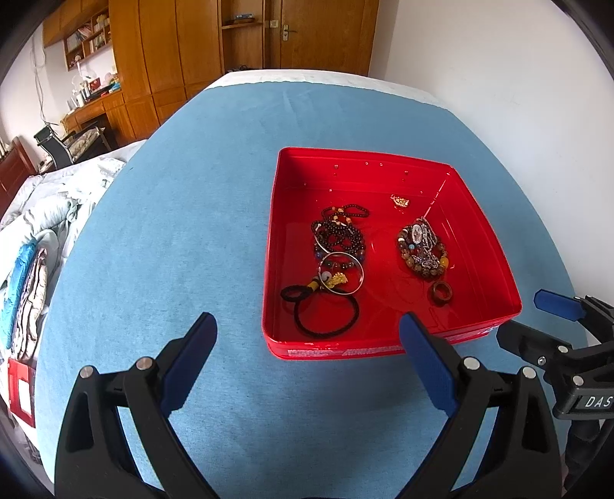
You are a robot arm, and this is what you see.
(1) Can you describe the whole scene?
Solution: A red open container holding beaded bracelets, metal bangles and a black hair tie sits on a blue-covered surface, with black robot grippers reaching in from the bottom and right. Behind it is a room with wooden cabinets and a door, a desk and chair, and a bed with rumpled white bedding on the left.
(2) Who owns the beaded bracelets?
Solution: The photo doesn't show who owns them, so I can't tell.
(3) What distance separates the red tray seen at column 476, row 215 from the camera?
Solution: about 24.2 cm
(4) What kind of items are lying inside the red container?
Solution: Bracelets and other small accessories
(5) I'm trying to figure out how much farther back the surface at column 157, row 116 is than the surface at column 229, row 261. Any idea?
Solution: about 138.5 cm
